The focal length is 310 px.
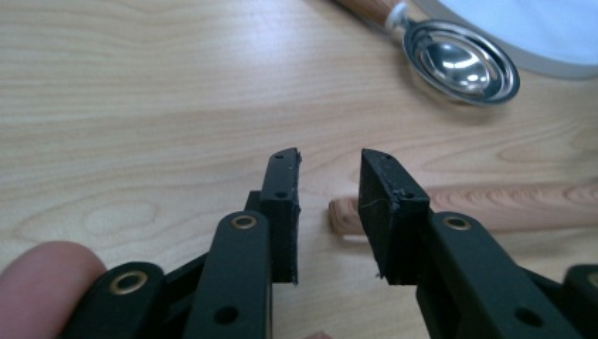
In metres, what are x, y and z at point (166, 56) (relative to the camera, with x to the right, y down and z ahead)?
(-0.067, -0.057, 0.155)

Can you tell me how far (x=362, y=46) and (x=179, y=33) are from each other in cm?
10.7

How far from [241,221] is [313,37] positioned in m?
0.15

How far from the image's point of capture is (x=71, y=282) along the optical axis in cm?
5.2

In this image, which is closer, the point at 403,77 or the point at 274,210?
the point at 274,210

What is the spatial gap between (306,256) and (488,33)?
7.85 inches

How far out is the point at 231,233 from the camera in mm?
66

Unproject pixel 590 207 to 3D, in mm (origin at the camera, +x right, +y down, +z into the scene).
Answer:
(115, 15, 121)

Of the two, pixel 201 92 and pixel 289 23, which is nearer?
pixel 201 92

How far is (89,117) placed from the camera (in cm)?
12.9

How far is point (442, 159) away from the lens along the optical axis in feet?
0.51

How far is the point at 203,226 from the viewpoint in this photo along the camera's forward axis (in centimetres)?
11.5

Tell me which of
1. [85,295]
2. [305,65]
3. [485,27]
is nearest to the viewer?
[85,295]

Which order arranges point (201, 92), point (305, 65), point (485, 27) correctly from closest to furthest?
point (201, 92), point (305, 65), point (485, 27)

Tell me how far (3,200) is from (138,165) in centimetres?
4.4

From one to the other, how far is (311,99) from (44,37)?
13.1 cm

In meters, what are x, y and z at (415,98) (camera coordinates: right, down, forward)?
(0.067, -0.040, 0.175)

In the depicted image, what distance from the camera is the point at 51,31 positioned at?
148mm

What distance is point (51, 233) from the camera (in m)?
0.10

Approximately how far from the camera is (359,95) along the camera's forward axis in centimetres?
16.7

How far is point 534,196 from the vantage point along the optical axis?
0.12 metres

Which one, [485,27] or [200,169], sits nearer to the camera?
[200,169]

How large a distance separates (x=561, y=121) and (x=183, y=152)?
0.737 ft
